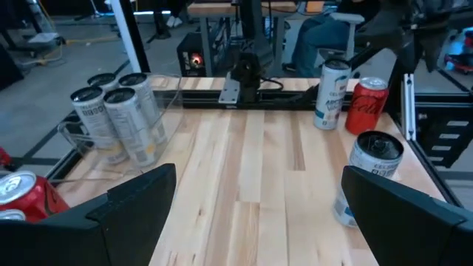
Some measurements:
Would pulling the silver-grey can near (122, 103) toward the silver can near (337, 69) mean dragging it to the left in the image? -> No.
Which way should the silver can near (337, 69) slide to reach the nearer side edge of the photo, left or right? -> Right.
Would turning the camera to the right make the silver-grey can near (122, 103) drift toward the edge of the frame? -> Yes.
